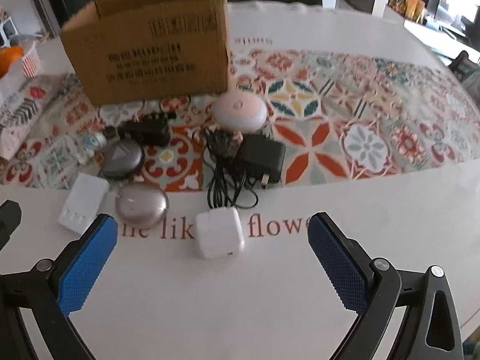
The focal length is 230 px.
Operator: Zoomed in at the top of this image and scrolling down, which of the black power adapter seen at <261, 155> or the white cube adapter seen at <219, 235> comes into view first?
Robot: the black power adapter
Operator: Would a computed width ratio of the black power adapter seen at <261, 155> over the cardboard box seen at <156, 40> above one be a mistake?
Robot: yes
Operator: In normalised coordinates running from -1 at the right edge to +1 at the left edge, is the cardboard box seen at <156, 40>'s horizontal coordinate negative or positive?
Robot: positive
